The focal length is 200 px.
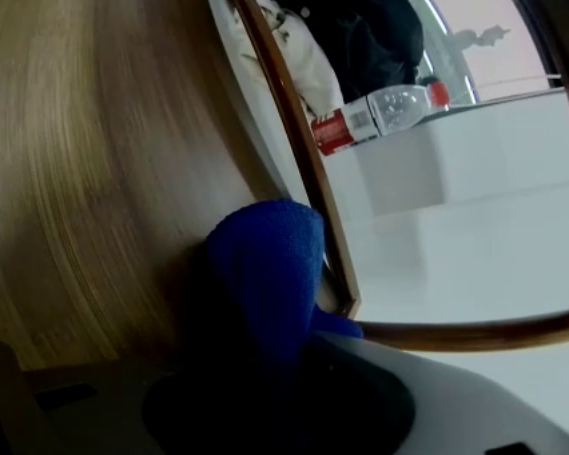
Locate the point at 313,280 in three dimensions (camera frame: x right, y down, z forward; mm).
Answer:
(15, 27, 99)

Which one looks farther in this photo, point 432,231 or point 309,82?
point 309,82

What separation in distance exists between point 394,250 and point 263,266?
8.62 inches

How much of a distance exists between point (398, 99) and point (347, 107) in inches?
2.70

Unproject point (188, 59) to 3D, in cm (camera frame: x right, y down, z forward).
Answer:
(-7.6, -13.7, 12.7)

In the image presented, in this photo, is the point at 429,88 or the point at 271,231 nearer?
the point at 271,231

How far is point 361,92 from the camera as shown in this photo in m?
0.31

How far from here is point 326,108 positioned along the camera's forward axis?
1.044 feet

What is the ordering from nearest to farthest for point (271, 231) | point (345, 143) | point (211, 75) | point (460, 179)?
point (271, 231) < point (211, 75) < point (460, 179) < point (345, 143)

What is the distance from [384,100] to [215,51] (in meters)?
0.21

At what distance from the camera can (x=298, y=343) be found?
0.09m

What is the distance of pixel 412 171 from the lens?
0.21 meters

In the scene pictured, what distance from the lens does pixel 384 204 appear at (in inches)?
9.38

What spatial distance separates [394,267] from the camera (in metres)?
0.26

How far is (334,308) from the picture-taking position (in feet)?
0.58

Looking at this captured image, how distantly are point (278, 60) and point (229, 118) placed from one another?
71 mm

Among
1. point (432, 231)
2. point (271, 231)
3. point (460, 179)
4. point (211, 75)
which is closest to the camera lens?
point (271, 231)

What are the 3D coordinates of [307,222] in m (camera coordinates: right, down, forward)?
(0.013, -0.003, 0.108)

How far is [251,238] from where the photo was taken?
10.2 cm

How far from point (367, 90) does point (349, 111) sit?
4.46 inches

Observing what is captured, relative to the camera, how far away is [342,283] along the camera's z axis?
0.18m

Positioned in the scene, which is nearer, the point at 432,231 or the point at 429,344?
the point at 429,344

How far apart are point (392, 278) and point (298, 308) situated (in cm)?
22.8
